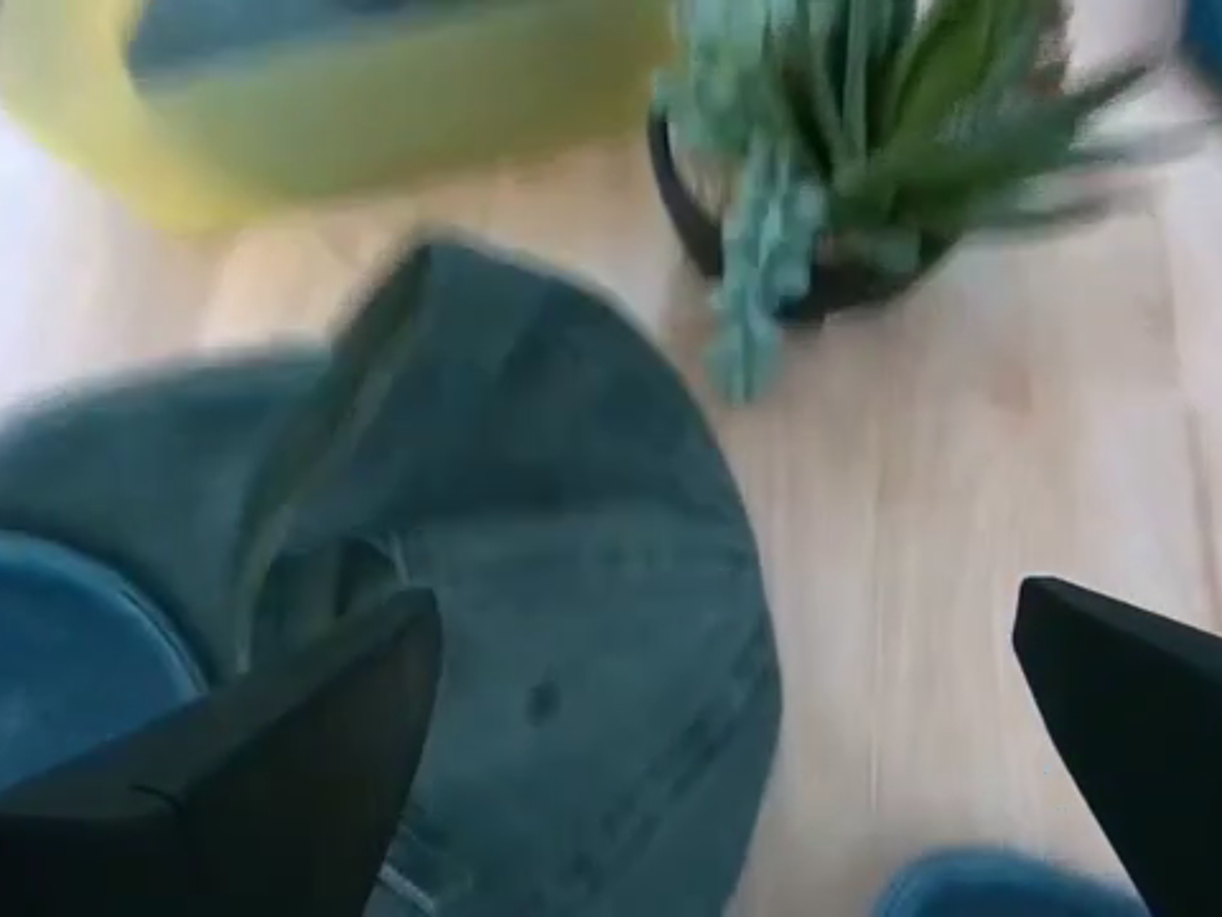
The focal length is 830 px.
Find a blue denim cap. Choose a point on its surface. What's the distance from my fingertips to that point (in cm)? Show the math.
Where the fingertips would meet: at (719, 611), depth ≈ 11.0 cm
Blue denim cap: at (469, 454), depth ≈ 21.5 cm
Forward = object depth − fingertip depth = 21.5 − 11.0 = 10.5 cm
Right of the fingertips ≈ -5.5 cm
Down from the fingertips ≈ -2.2 cm
Total distance = √(forward² + right² + down²) = √(10.5² + (-5.5)² + (-2.2)²) = 12.1 cm
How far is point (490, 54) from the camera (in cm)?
26.1
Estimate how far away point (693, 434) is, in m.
0.231
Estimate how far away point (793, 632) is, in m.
0.236
